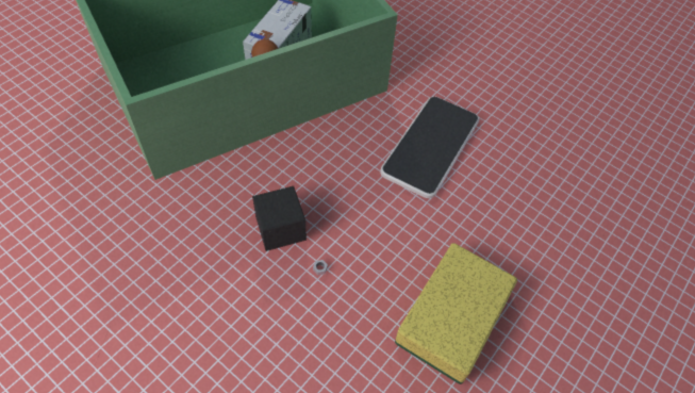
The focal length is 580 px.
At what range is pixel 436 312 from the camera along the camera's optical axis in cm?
53.7

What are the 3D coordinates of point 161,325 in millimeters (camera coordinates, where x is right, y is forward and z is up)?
(-173, 555, -120)

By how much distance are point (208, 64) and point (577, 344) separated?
539mm

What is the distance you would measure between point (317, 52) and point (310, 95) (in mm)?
62

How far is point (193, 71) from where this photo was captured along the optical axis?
735 mm

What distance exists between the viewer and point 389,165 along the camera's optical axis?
65.9cm

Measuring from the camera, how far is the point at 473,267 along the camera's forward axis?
564 millimetres

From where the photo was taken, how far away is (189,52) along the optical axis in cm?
75.4

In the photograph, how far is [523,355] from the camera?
551 mm

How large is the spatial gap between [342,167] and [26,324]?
34.5 centimetres

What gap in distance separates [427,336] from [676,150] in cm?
41.9

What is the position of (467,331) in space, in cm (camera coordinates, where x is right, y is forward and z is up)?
(10.9, 52.7, -12.2)

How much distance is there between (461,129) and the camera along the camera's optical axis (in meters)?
0.694

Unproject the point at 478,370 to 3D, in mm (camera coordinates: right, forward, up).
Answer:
(122, 542, -161)

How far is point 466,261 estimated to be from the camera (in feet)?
1.861

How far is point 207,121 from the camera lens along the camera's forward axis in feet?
2.021
